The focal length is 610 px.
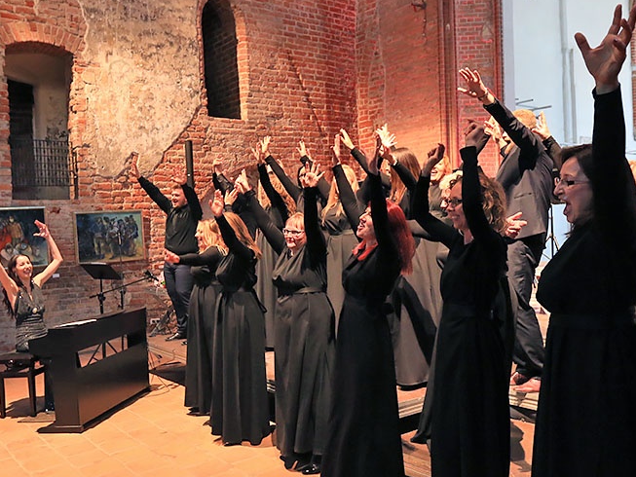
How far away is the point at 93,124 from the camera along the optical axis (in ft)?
31.6

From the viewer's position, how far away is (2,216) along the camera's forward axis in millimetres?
8748

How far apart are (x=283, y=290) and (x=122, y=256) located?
599 centimetres

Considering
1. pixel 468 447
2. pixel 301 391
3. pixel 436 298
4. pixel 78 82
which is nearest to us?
pixel 468 447

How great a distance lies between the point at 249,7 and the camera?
11.4 metres

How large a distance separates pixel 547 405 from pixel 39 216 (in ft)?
27.8

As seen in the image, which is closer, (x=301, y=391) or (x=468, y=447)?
(x=468, y=447)

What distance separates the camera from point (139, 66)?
10090mm

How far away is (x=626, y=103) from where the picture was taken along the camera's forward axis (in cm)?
1885

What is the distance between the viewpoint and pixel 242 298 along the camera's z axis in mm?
5086

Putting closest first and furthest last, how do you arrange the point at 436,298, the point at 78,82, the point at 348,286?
the point at 348,286
the point at 436,298
the point at 78,82

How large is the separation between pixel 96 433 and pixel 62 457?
0.55 metres

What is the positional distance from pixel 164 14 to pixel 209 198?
3.17 meters

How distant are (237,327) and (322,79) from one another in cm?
849

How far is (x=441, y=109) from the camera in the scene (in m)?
11.3

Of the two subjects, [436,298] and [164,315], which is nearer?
[436,298]

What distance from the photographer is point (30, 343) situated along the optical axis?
546 cm

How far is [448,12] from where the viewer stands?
36.9ft

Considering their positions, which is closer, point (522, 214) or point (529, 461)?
point (529, 461)

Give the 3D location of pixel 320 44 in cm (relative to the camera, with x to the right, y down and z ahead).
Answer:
(6, -393, 1244)

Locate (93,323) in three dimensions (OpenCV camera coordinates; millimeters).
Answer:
(-2149, 818, 5832)

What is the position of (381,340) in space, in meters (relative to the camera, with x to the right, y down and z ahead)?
(0.37, 0.60, 3.54)

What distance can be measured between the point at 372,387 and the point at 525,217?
2.13 m
